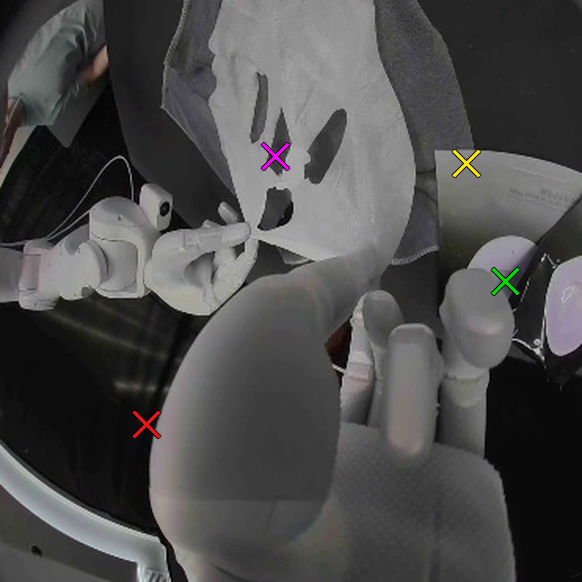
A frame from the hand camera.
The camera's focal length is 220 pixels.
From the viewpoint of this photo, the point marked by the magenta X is 21.1 cm away.
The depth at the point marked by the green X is 12.7 cm.
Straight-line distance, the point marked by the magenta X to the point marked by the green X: 24.6 cm.
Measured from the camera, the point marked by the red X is 96.5 cm away.
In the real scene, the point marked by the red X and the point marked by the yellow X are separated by 144.1 cm, point to point.
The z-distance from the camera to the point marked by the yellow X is 10.2 cm.
